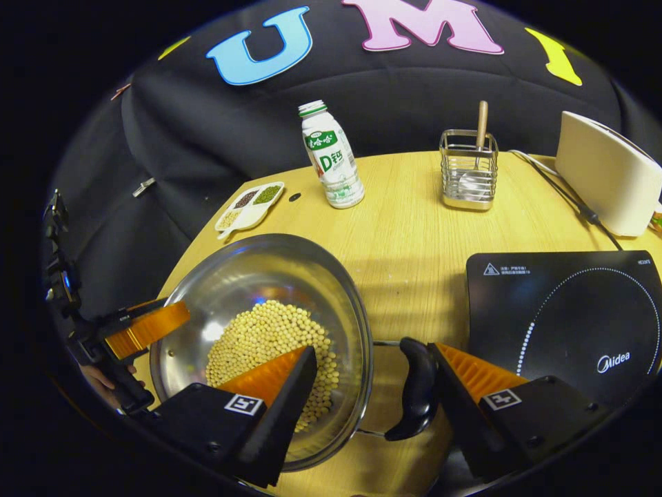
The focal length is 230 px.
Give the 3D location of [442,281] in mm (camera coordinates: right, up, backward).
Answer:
(116, -40, -207)

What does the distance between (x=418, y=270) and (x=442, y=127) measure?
0.49 meters

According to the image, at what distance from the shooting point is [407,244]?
0.859 ft

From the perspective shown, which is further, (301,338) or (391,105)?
(391,105)

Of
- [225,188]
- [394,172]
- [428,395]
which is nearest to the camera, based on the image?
[428,395]

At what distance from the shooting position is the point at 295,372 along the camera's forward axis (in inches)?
4.17

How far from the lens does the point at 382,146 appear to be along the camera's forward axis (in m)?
0.55

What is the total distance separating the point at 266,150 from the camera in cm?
62.2

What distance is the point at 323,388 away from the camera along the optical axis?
0.16 meters

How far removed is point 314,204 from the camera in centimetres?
40.9

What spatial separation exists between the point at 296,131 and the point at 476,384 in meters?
0.71

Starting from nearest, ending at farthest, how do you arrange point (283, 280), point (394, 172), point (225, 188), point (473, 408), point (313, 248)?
point (473, 408), point (313, 248), point (283, 280), point (394, 172), point (225, 188)

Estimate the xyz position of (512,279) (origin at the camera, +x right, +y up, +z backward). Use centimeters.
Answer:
(14.1, -2.8, -12.8)

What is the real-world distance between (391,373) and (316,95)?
67.6 cm

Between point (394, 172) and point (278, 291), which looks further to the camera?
point (394, 172)

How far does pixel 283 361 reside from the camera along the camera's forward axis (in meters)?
0.12

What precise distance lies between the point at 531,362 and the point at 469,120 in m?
0.61

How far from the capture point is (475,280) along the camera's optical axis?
145 millimetres

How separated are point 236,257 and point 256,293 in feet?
0.18

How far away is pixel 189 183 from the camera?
0.67 metres

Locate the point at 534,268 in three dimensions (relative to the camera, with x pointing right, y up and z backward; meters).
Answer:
(0.166, -0.018, -0.123)

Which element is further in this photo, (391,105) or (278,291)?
(391,105)

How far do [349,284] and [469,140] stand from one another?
0.59m
